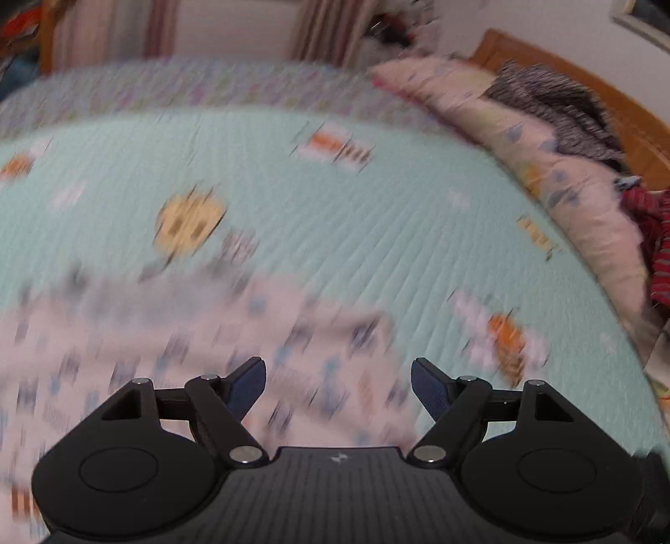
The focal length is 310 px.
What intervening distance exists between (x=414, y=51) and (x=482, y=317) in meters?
1.21

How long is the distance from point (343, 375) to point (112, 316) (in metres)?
0.18

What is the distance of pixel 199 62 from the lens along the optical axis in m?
0.69

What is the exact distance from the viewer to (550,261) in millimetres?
470

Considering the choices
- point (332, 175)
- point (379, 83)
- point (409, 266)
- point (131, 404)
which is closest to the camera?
point (131, 404)

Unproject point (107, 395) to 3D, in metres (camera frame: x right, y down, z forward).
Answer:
(-0.150, 0.070, 0.153)

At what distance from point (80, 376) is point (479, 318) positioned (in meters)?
0.36

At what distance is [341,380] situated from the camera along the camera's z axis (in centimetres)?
21.6

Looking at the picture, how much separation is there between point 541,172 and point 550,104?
27.6cm

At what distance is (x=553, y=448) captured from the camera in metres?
0.05

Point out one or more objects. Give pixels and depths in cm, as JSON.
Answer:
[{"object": "shirt", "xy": [189, 356], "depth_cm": 19.3}]

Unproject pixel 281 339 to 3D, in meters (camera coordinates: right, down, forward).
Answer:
(-0.042, 0.037, 0.222)

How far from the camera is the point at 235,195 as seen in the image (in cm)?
31.9

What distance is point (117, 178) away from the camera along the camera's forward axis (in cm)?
28.3

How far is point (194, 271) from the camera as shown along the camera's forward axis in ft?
0.77

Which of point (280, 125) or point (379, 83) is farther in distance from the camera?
point (379, 83)

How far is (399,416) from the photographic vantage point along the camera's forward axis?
21.1cm

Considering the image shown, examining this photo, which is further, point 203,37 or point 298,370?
point 203,37
